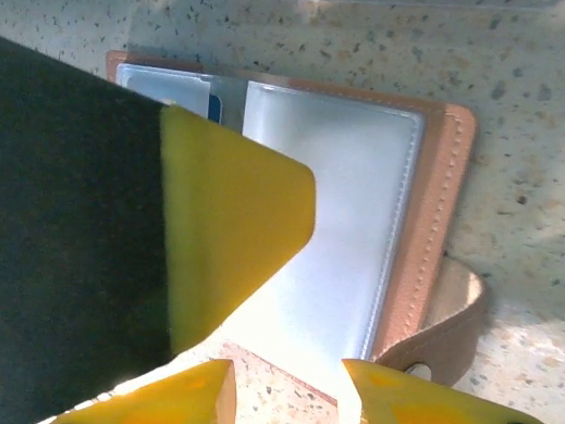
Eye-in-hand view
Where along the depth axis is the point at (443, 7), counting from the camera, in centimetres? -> 10.9
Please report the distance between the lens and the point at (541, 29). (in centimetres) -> 9.8
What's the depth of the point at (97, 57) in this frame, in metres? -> 0.204
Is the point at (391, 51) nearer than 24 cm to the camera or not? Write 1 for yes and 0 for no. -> 1
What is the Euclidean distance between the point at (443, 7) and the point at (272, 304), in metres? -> 0.107
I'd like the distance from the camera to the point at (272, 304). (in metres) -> 0.154
